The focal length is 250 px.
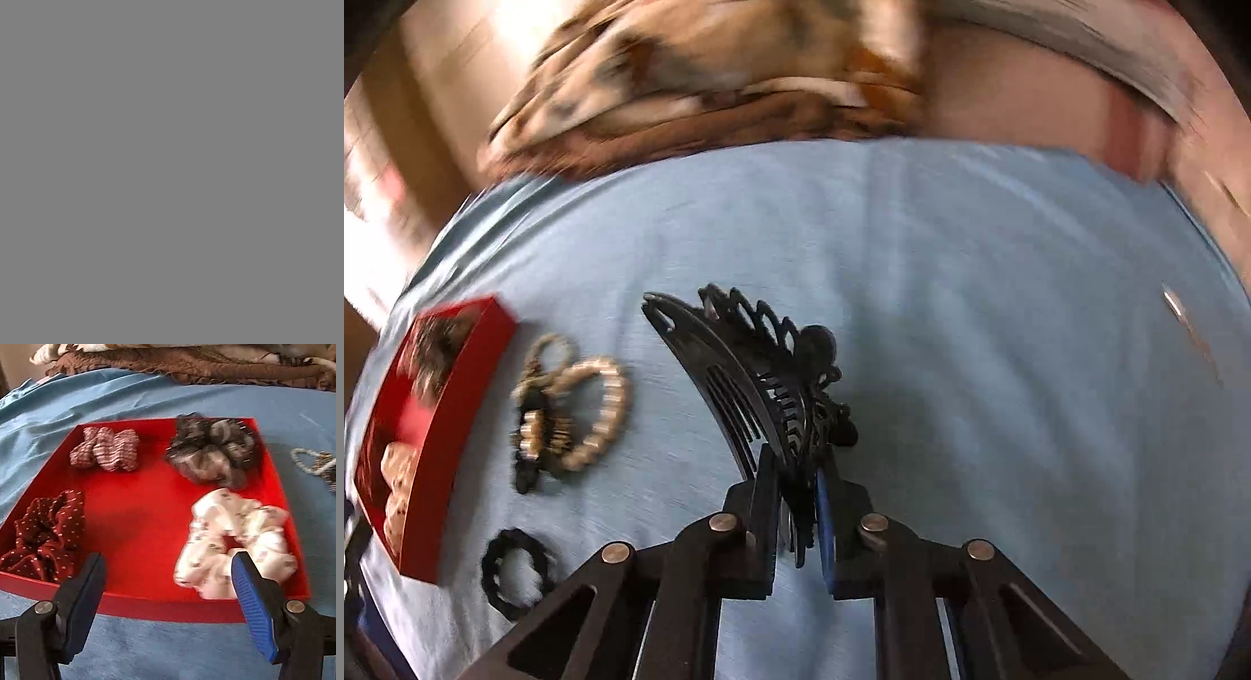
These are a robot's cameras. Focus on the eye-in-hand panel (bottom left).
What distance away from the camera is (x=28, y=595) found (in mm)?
175

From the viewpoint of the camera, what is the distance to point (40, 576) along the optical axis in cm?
16.7

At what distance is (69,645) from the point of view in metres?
0.068

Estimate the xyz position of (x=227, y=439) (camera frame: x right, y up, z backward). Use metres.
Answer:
(0.059, 0.072, -0.242)

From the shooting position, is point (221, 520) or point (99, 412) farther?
point (99, 412)

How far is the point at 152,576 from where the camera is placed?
190 mm

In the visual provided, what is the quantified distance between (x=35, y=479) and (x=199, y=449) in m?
0.172

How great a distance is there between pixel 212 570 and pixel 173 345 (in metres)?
0.509

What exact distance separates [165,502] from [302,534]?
0.434ft

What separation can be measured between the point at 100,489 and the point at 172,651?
0.183 metres

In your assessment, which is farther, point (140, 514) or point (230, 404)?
point (230, 404)

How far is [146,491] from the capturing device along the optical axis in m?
0.260

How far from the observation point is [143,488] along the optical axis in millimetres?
264

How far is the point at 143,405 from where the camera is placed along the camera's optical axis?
44.3 centimetres

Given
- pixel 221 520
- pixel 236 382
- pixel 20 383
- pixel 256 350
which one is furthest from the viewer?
pixel 20 383

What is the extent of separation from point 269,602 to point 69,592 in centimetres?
7.4

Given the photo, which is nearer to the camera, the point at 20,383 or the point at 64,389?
the point at 64,389

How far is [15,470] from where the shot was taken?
32.3 centimetres

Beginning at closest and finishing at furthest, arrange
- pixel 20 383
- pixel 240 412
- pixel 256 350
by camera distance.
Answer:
pixel 240 412 < pixel 256 350 < pixel 20 383

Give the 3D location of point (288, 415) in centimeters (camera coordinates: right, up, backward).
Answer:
(19.9, 15.6, -36.2)

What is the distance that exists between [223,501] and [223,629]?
8.9 cm

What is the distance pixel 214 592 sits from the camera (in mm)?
150

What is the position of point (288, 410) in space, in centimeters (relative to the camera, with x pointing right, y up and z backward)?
(20.8, 17.1, -37.7)
